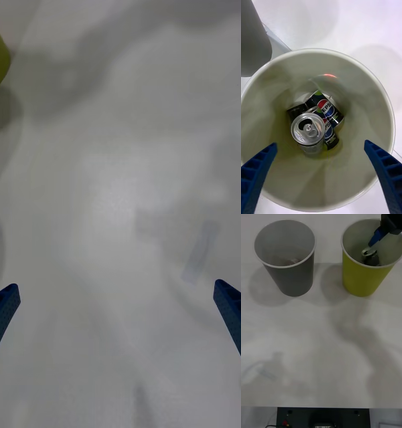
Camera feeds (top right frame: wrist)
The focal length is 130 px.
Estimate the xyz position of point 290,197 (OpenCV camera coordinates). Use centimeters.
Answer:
(-4.0, 12.0, 17.4)

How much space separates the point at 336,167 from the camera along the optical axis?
241 mm

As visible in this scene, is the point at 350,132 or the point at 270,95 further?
the point at 350,132

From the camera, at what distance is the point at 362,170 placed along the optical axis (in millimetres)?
197

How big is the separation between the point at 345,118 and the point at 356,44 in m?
0.232

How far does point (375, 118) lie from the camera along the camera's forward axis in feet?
0.693

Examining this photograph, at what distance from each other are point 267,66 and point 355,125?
21.0cm

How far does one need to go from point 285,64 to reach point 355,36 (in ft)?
1.019

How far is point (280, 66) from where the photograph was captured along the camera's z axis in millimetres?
186

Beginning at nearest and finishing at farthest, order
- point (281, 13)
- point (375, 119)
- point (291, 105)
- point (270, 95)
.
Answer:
point (375, 119) < point (270, 95) < point (291, 105) < point (281, 13)

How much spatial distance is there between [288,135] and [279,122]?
0.042 meters

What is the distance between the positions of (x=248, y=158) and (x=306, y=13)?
0.423m

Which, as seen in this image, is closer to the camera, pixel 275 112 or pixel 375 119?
pixel 375 119

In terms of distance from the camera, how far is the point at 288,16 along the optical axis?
39.4 cm

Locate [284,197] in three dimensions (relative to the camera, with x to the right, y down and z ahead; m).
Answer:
(-0.046, 0.117, 0.170)

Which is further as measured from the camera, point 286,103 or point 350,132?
point 286,103

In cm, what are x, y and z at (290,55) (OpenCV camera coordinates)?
(-3.8, -6.9, 17.2)

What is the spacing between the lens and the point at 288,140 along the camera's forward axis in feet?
1.017

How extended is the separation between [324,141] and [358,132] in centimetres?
8.0

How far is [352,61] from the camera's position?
17.3 centimetres

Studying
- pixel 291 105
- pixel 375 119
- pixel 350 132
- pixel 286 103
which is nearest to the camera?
pixel 375 119

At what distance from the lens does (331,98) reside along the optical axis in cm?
37.6

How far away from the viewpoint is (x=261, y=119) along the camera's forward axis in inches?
9.08
